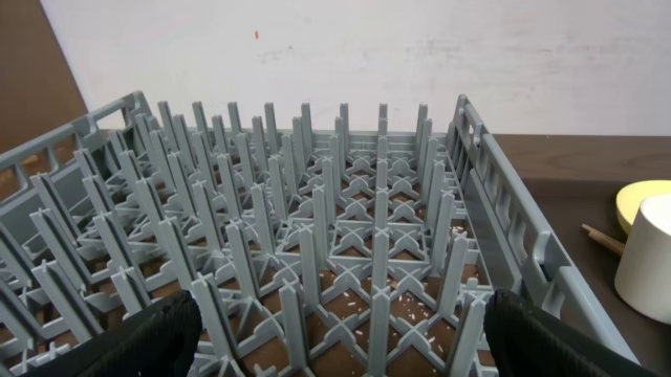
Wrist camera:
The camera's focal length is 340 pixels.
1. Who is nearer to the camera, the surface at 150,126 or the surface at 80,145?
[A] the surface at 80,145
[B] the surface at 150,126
A
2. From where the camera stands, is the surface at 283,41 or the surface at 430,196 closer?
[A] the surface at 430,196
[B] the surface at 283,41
A
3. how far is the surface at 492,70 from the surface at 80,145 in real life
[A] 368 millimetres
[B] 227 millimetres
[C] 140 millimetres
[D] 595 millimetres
D
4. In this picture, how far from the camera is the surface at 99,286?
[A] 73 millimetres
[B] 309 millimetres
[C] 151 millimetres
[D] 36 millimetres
B
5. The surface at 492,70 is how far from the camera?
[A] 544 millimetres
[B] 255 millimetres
A
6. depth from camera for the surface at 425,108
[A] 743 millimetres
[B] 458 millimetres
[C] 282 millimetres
B
